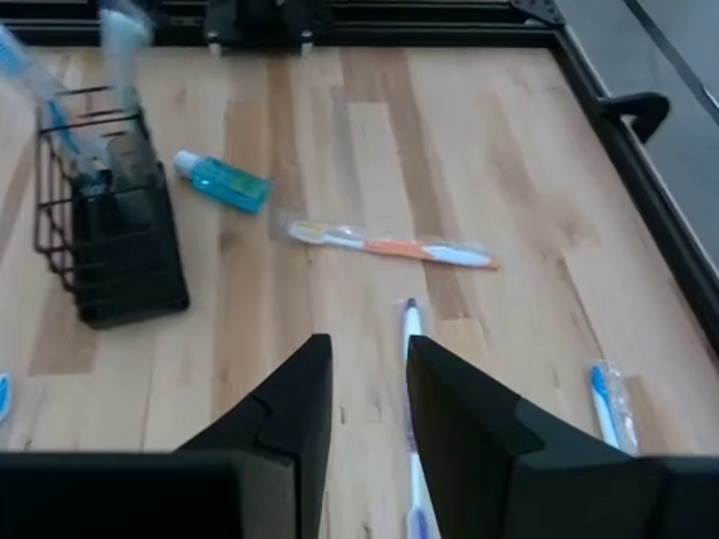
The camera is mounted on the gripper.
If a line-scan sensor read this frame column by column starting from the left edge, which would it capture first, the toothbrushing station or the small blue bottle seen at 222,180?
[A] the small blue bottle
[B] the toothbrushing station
[B] the toothbrushing station
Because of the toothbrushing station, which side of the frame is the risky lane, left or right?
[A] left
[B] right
[A] left
